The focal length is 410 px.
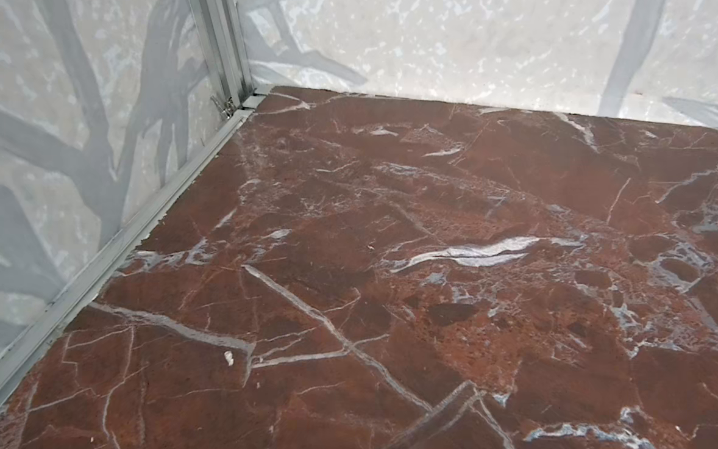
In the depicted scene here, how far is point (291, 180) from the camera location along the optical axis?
1.054 ft

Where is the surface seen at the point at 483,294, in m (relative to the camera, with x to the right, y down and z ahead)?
(0.072, 0.039, 0.233)

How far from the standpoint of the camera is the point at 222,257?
26.6 centimetres

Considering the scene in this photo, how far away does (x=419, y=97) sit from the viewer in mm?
450

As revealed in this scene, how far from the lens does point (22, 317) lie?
0.29m

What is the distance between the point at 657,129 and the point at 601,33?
0.305 ft

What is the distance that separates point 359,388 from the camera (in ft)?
0.64

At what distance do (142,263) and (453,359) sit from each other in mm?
200

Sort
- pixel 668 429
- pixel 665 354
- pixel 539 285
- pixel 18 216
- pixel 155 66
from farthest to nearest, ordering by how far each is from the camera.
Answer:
1. pixel 155 66
2. pixel 18 216
3. pixel 539 285
4. pixel 665 354
5. pixel 668 429

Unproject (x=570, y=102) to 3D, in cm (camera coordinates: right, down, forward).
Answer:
(20.9, -11.0, 41.0)

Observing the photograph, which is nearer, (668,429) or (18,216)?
(668,429)

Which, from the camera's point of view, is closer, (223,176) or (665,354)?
(665,354)

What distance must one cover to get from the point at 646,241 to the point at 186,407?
0.28 meters

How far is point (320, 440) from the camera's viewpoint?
0.18 metres

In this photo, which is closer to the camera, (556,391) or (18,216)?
(556,391)

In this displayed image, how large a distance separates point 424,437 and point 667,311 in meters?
0.15

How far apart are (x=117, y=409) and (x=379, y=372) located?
127 millimetres

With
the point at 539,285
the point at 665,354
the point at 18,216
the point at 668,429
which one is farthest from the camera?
the point at 18,216

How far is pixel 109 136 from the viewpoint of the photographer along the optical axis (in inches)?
13.79

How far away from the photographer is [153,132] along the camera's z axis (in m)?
0.40

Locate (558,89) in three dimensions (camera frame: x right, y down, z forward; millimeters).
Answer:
(195, -121, 407)

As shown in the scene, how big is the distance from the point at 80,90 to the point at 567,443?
382 mm

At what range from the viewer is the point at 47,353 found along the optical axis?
219 mm
